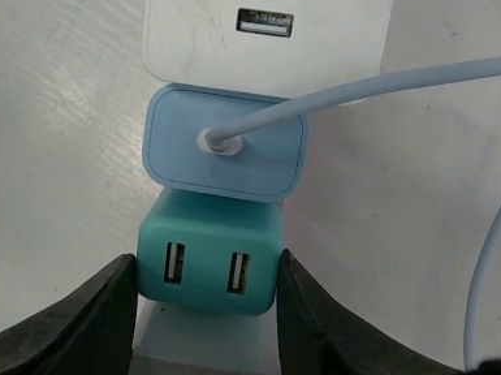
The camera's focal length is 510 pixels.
The white adapter at (246, 18) sits on which side of the fingers, left or right?
Right.
Fingertips to the plug at (208, 248): how far?
The fingertips are 1.8cm from the plug at (208, 248).
How far must the end effector move forward until its tips are level with the white adapter at (246, 18)?
Roughly 2.3cm ahead of the tips.
